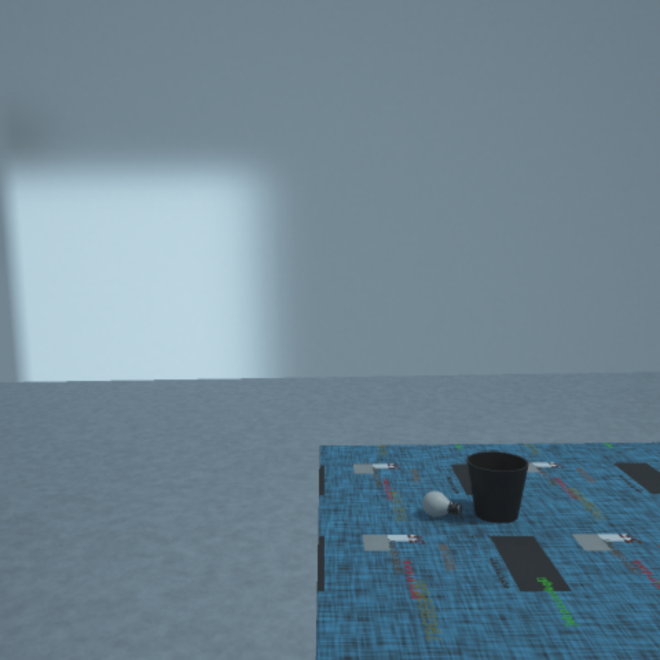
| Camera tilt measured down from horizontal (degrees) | 8 |
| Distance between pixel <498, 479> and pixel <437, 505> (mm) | 96 |
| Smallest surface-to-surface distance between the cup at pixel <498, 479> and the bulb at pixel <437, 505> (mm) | 24 |
